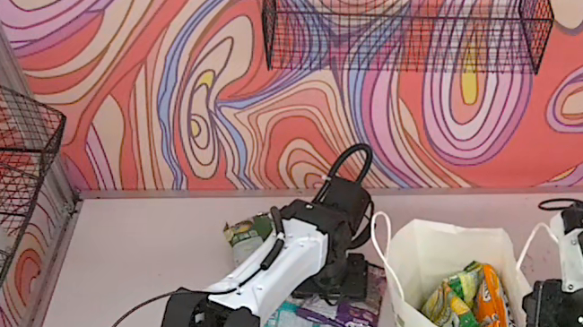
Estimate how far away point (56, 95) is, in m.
1.100
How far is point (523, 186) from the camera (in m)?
1.272
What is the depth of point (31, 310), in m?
1.120
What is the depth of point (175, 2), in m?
0.993
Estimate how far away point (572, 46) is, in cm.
104.8
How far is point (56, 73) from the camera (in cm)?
107.4
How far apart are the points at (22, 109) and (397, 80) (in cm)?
57.4
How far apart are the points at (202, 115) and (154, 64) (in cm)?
11.8
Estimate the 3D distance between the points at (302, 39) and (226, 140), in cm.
24.7
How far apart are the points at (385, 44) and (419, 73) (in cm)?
8.4
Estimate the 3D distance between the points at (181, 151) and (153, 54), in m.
0.195
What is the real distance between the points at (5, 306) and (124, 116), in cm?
37.3
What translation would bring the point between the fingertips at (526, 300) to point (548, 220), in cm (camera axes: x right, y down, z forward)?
0.9, -9.0, -5.9
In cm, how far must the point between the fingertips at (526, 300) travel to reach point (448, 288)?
12.7
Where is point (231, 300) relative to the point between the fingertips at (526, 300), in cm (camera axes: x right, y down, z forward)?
-32.1, -0.9, -12.9
